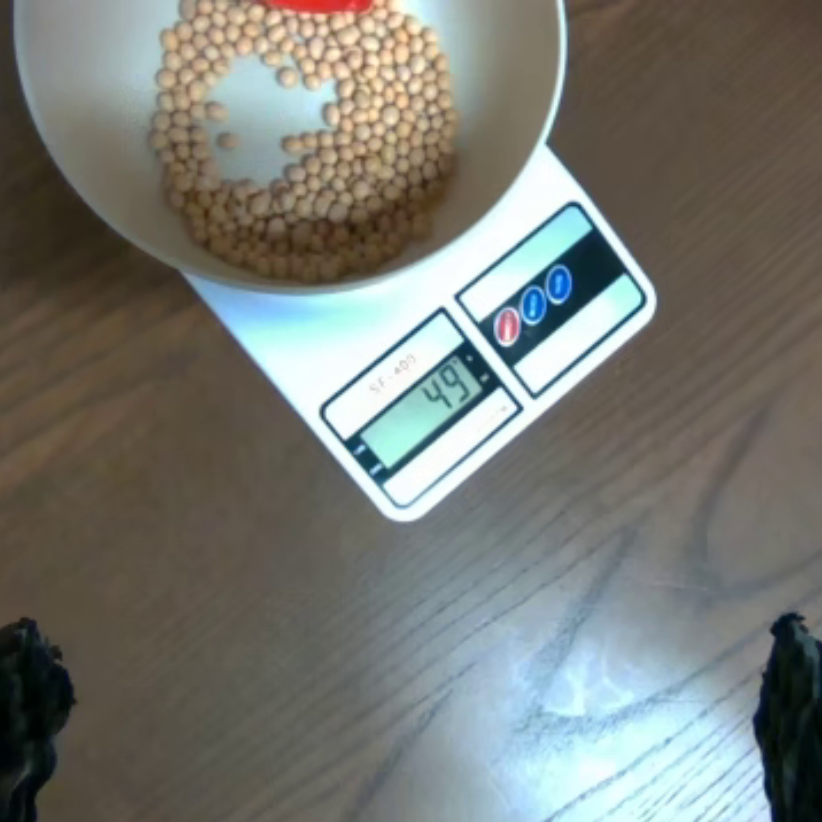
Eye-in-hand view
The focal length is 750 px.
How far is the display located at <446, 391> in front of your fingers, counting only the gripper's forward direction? It's 213 mm.
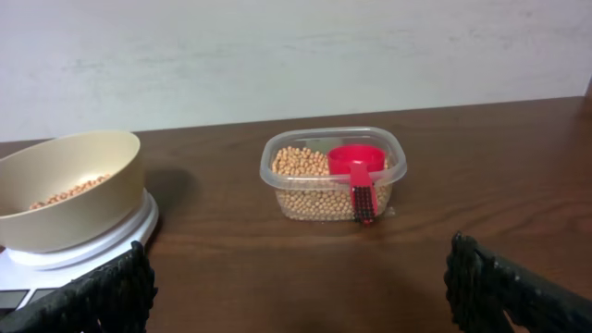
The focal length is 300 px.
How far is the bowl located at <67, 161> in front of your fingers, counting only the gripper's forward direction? It's 270 mm.
